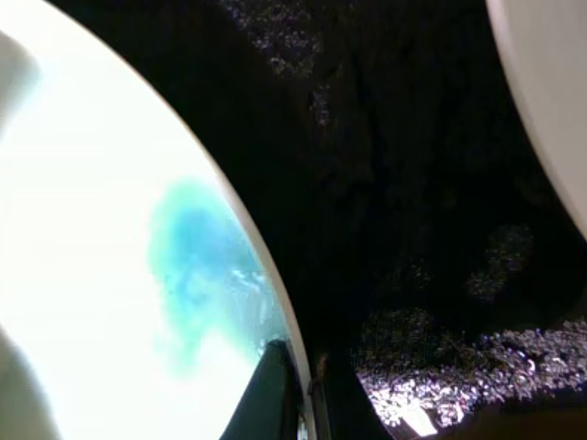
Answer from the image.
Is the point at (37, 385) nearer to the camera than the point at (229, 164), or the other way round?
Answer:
point at (229, 164)
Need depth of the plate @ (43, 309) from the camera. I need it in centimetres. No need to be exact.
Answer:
11
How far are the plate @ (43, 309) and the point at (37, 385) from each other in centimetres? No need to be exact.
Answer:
2
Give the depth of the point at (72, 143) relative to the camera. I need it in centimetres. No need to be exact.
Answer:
10
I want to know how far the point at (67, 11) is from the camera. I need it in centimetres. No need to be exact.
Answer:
9
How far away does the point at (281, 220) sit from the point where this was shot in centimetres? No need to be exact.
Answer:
9
